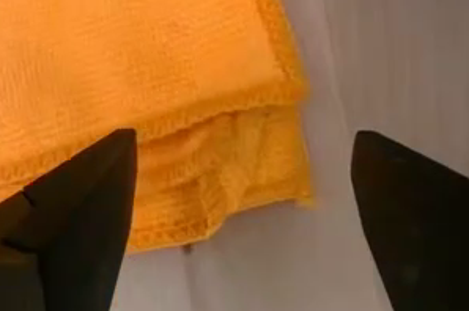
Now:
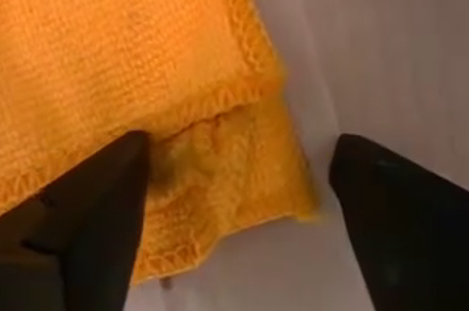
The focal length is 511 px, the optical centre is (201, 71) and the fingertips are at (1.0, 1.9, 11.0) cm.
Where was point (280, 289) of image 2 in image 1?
[281, 260]
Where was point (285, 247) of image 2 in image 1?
[288, 225]
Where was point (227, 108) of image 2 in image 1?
[260, 105]
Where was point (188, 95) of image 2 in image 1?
[218, 92]
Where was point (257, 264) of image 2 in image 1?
[263, 239]
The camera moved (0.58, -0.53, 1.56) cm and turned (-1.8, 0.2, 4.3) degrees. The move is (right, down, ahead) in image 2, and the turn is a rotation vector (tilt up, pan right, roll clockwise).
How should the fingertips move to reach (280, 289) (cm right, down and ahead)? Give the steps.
Same point in image 1: (281, 260)
Lens distortion: small
With the camera's turn undone = (281, 260) rotated by (1.8, -0.2, -4.3) degrees = (292, 236)
Parallax in y = 236 - 289 = -53 px
Pixels from centre = 236 - 71 = 165 px
Depth = (focal length · move down - pixels from centre · move ahead) / parallax = (511 · (-0.53) - 165 · 1.56) / (-53) = (-270.83 - 257.4) / (-53) = -528.23 / (-53) = 10.0 cm
Right of the camera = (x - centre x) · depth / focal length = (280 - 201) · 10.0 / 511 = 1.5 cm
Down from the camera = (y - centre y) · depth / focal length = (289 - 71) · 10.0 / 511 = 4.3 cm
From the fingertips = (right, down, depth) - fingertips = (1.5, 4.3, 10.0) - (1.0, 1.9, 11.0) = (0.5, 2.4, -1.0) cm
Would the fingertips close on that exact spot? no
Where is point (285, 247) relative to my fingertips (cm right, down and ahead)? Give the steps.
Same point in image 1: (288, 225)
Lens distortion: small
With the camera's turn undone = (288, 225) rotated by (1.8, -0.2, -4.3) degrees = (296, 201)
Parallax in y = 201 - 247 = -46 px
Pixels from centre = 201 - 71 = 130 px
Depth = (focal length · move down - pixels from centre · move ahead) / parallax = (511 · (-0.53) - 130 · 1.56) / (-46) = (-270.83 - 202.8) / (-46) = -473.63 / (-46) = 10.3 cm
Right of the camera = (x - centre x) · depth / focal length = (285 - 201) · 10.3 / 511 = 1.7 cm
Down from the camera = (y - centre y) · depth / focal length = (247 - 71) · 10.3 / 511 = 3.5 cm
From the fingertips = (right, down, depth) - fingertips = (1.7, 3.5, 10.3) - (1.0, 1.9, 11.0) = (0.7, 1.6, -0.7) cm
Would the fingertips close on that exact spot? maybe
